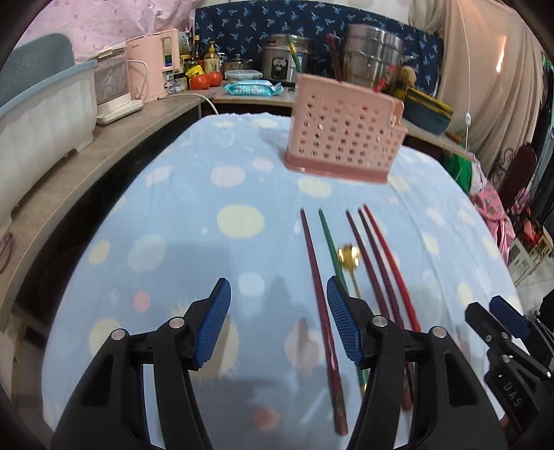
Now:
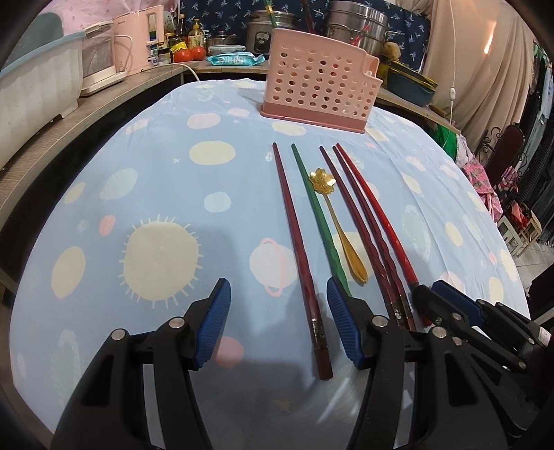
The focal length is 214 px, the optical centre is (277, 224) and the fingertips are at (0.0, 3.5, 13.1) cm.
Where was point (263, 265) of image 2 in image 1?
[296, 350]
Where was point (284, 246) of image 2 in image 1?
[314, 332]
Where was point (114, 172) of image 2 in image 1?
[140, 236]
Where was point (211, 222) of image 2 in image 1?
[245, 305]
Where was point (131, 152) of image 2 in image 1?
[155, 212]
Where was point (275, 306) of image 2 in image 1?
[305, 384]
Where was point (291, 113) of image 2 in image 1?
[316, 166]
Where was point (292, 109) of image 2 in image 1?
[317, 162]
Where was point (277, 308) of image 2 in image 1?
[307, 386]
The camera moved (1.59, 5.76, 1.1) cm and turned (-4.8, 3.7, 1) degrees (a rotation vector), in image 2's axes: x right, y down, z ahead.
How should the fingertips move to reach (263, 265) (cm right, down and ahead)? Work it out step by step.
In image 1: (296, 350)
Lens distortion: too large to triangulate
Depth ≈ 14.3 cm
Right of the camera = (x − centre x) × depth ÷ focal length = (263 − 277) × 14.3 ÷ 214 = -0.9 cm
Down from the camera = (y − centre y) × depth ÷ focal length = (265 − 224) × 14.3 ÷ 214 = 2.7 cm
From the fingertips = (right, down, depth) − fingertips = (-0.9, 2.7, 14.3) − (0.0, 3.5, 13.1) = (-0.9, -0.8, 1.2) cm
Between the fingers? maybe
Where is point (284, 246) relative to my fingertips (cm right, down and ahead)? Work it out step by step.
In image 1: (314, 332)
Lens distortion: too large to triangulate
Depth ≈ 15.5 cm
Right of the camera = (x − centre x) × depth ÷ focal length = (284 − 277) × 15.5 ÷ 214 = 0.5 cm
Down from the camera = (y − centre y) × depth ÷ focal length = (246 − 224) × 15.5 ÷ 214 = 1.6 cm
From the fingertips = (right, down, depth) − fingertips = (0.5, 1.6, 15.5) − (0.0, 3.5, 13.1) = (0.5, -1.9, 2.4) cm
Between the fingers? no
